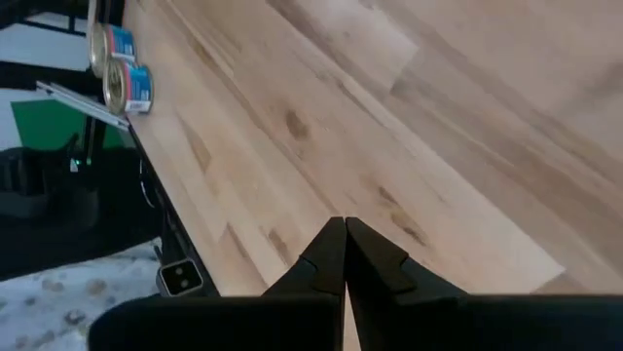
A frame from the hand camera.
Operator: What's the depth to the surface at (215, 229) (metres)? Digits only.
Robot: 0.389
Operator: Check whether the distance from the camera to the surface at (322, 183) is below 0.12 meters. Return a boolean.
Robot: False
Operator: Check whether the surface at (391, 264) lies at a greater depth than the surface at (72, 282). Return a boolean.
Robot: False
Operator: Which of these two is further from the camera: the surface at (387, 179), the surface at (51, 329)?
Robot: surface at (51, 329)
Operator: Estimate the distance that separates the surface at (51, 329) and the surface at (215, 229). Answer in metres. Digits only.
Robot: 1.918
